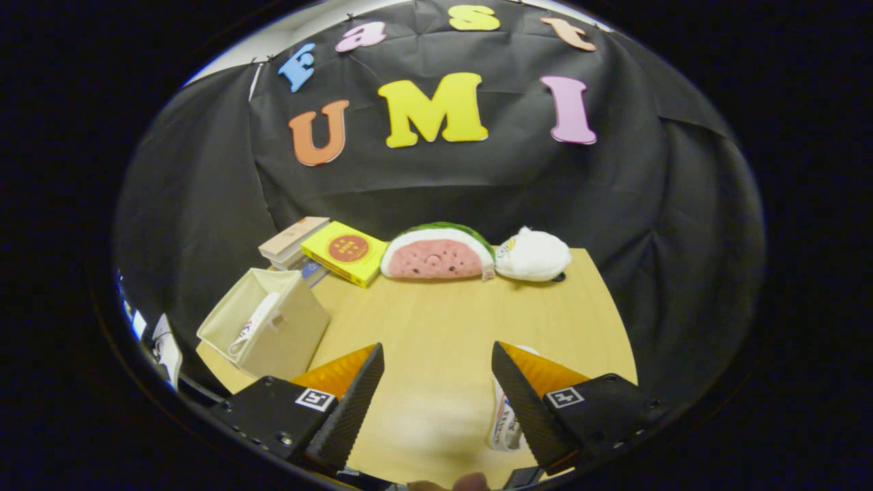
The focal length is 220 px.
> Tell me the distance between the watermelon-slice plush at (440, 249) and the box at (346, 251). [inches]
11.4 in
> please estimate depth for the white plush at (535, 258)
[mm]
481 mm
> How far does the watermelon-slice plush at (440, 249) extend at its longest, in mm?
273 mm
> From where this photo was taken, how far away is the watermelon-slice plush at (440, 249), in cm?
53.2 cm
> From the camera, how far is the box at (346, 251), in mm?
609 mm
